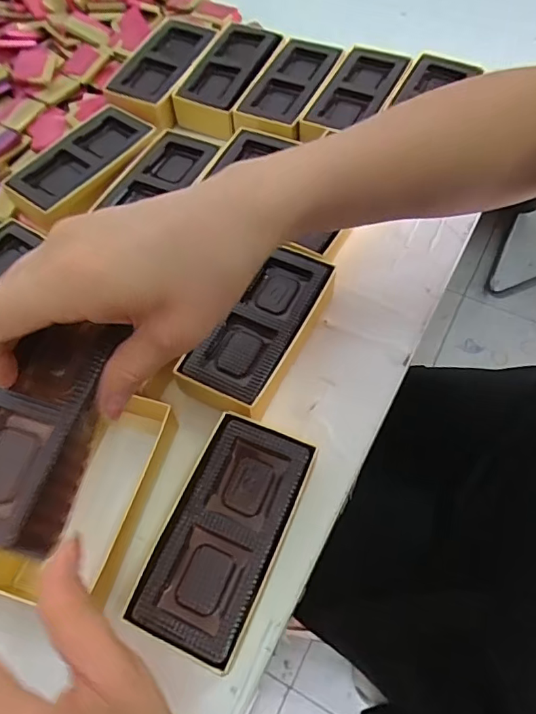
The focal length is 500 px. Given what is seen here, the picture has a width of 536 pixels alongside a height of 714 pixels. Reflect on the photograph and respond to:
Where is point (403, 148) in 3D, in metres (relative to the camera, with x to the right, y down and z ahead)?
(0.069, -0.107, 0.256)

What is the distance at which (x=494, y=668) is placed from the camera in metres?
0.37

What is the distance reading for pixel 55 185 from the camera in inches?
15.14

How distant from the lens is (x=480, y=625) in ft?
1.25

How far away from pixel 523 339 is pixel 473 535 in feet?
2.88

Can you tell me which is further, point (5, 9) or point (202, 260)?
point (5, 9)

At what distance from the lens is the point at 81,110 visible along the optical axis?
17.29 inches

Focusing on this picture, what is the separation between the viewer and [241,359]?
31.2 cm

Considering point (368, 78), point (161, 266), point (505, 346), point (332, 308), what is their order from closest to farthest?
point (161, 266) → point (332, 308) → point (368, 78) → point (505, 346)

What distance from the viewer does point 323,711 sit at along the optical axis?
832 millimetres

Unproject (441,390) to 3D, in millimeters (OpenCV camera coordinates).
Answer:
(185, 36, 532)

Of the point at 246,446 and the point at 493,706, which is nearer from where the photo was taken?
the point at 246,446

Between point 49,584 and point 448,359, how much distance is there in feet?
3.55

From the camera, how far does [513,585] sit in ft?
1.24

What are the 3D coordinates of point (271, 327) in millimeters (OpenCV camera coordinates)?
(2, -19, 315)

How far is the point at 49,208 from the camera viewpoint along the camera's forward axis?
36.8 centimetres

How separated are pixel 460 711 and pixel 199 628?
10.70 inches

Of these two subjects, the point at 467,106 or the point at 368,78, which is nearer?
the point at 467,106

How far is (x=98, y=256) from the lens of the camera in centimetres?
18.3

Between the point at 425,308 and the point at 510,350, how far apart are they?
3.065 feet

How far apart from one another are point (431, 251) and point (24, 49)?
41.0 cm

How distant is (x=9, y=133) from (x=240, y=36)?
8.84 inches

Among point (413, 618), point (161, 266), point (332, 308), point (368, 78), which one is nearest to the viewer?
point (161, 266)
